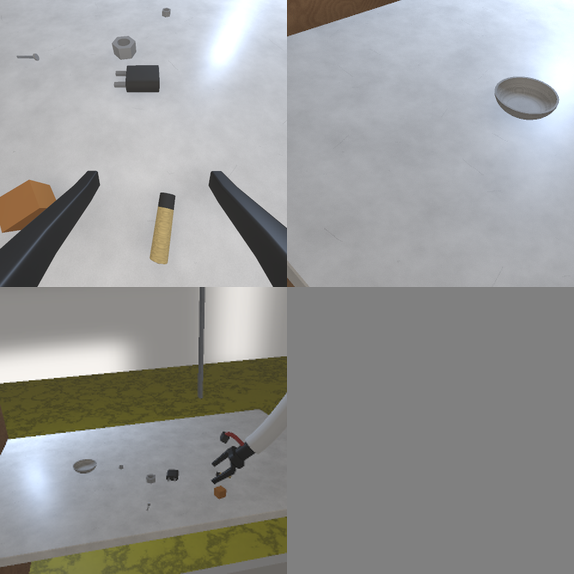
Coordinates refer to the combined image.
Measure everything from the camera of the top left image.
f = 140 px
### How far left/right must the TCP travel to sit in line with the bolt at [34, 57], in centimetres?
Left by 18.7 cm.

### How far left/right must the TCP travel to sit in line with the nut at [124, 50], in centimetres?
Left by 4.5 cm.

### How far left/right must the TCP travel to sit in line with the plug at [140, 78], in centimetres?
Left by 1.8 cm.

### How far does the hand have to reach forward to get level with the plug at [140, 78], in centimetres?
9.3 cm.

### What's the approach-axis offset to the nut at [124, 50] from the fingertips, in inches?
5.7 in.

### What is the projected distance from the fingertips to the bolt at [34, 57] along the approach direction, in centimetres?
14.2 cm.

